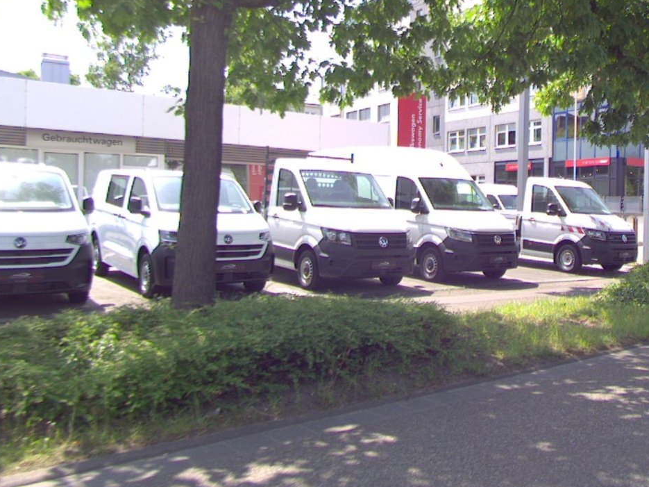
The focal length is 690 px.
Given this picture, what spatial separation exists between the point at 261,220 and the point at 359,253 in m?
1.72

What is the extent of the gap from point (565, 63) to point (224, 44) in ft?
14.4

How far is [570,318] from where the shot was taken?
9.13 meters

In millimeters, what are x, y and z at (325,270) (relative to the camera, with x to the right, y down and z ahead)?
(62, 442, 11847)

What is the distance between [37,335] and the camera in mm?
6219

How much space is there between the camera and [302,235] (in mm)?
12483

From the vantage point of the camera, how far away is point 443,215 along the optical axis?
537 inches

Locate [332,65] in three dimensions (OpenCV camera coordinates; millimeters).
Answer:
(105, -1886, 7586)

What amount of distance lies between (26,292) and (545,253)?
12.0 m

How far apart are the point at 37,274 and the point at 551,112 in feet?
38.9

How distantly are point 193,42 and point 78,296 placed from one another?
16.0 ft

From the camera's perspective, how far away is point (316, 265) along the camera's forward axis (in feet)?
39.5

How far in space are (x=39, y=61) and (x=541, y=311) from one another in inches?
800

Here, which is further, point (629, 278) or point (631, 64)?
point (629, 278)

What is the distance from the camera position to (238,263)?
35.8 ft

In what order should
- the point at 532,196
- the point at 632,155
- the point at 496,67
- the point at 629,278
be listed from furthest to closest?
the point at 632,155 → the point at 532,196 → the point at 629,278 → the point at 496,67

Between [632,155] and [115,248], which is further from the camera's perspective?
[632,155]

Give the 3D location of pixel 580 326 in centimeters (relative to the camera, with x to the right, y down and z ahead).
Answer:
(321, 100, 834)

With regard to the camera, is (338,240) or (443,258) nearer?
(338,240)

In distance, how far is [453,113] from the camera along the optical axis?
180 feet

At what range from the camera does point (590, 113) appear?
10.4 metres

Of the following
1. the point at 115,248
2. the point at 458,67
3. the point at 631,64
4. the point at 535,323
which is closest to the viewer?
the point at 535,323

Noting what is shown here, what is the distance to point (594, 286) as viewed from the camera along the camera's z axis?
43.9 feet
